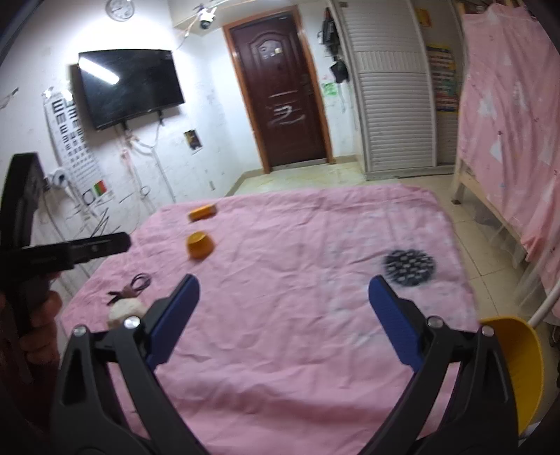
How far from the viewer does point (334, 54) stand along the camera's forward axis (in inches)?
59.90

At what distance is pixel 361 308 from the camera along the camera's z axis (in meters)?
0.16

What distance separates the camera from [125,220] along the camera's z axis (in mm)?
1042

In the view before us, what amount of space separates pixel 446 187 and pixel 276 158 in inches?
80.05

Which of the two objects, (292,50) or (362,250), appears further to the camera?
(292,50)

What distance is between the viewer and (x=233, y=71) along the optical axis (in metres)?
2.08

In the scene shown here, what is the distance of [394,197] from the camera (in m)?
0.27

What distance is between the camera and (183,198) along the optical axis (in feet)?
5.35

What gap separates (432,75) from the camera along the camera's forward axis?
1287mm

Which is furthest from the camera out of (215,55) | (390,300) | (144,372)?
(215,55)

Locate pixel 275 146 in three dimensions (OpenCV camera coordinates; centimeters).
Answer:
(-10.2, -94.3, 263.9)

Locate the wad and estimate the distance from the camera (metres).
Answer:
(123, 310), 0.167 metres

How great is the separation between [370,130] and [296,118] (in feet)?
3.40

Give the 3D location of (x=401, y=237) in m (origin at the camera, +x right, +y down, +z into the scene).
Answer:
(0.134, 0.019, 0.217)

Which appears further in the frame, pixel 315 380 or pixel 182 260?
pixel 182 260

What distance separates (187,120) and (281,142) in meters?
1.25

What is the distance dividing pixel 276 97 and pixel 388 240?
2.59 metres

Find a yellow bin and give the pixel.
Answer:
[515, 368]

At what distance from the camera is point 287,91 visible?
7.418 ft
